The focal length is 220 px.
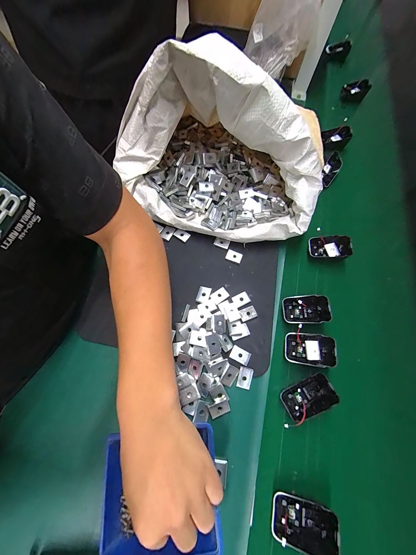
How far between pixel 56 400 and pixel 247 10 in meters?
0.907

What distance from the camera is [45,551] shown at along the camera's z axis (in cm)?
24.4

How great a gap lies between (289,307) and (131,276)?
263 millimetres

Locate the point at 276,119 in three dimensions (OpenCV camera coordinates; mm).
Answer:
(99, -226, 312)

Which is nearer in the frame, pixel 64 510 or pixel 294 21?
pixel 64 510

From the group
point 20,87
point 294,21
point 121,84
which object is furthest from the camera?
point 294,21

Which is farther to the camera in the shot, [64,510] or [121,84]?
[121,84]

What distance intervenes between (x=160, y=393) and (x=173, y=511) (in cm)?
8.7

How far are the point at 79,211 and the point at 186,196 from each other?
0.247 metres

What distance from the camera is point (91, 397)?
0.311 meters

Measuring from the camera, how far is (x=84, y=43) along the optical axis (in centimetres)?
36.7

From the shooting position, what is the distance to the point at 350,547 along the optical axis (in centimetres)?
54.4

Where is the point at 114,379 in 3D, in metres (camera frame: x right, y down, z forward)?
(-0.136, 0.150, 0.320)

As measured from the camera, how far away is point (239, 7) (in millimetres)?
546

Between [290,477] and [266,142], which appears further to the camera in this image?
[266,142]

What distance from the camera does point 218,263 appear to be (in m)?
0.393

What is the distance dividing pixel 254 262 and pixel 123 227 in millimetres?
236

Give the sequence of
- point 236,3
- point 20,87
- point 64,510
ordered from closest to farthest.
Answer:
1. point 20,87
2. point 64,510
3. point 236,3

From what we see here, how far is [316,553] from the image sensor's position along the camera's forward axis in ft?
0.774

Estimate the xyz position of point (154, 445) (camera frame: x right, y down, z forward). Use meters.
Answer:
(-0.047, 0.147, 0.192)

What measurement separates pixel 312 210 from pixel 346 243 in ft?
0.323

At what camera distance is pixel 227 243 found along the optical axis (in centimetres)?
40.4

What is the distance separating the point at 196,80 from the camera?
1.002 ft
